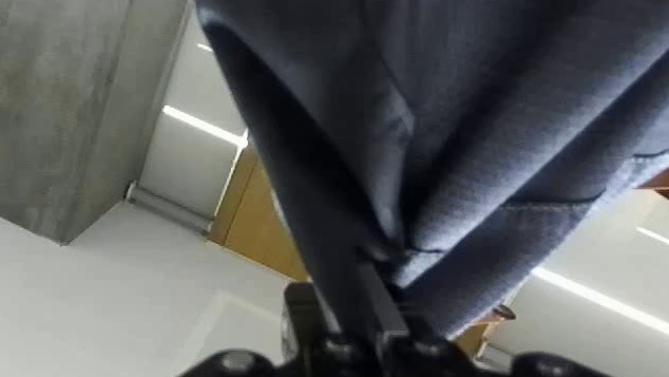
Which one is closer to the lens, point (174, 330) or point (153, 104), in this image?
Measured from the camera, the closer of point (174, 330) and point (153, 104) is point (174, 330).
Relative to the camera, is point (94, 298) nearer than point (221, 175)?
Yes
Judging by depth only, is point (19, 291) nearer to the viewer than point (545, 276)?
Yes
